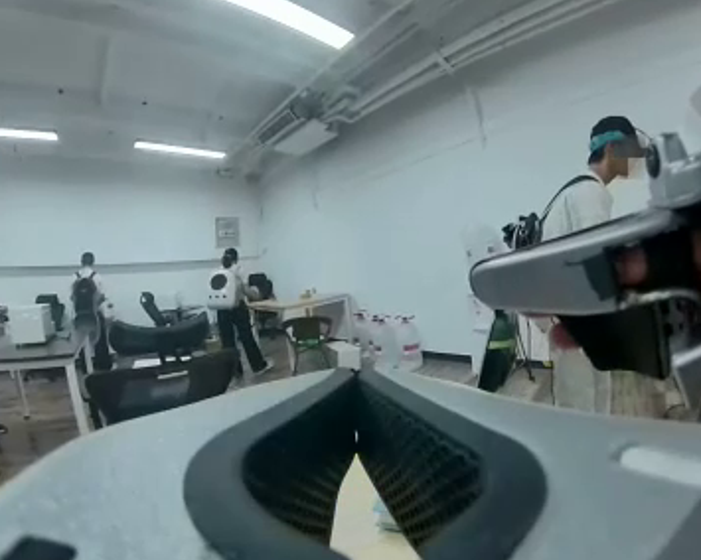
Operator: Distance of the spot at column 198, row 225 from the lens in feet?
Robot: 14.3 ft
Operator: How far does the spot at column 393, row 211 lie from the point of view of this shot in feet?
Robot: 10.3 ft
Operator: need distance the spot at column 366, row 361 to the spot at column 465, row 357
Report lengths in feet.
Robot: 3.5 ft
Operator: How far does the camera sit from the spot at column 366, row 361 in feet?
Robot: 10.8 ft
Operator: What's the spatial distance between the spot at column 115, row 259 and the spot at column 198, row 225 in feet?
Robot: 4.4 ft
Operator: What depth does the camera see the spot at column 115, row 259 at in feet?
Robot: 11.5 ft
